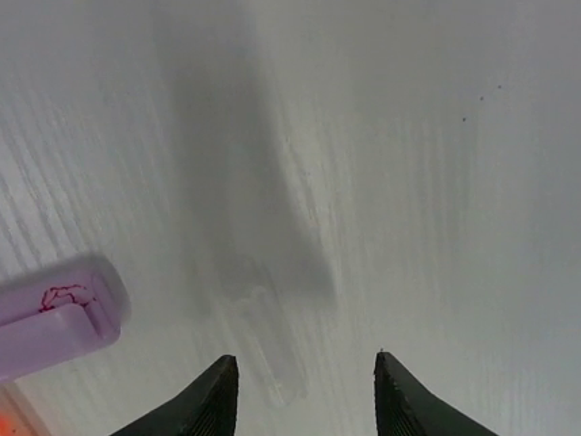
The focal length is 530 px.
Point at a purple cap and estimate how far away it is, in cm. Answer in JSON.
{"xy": [49, 322], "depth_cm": 13.6}
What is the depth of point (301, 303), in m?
0.17
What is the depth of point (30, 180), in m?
0.14
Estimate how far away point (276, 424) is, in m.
0.19
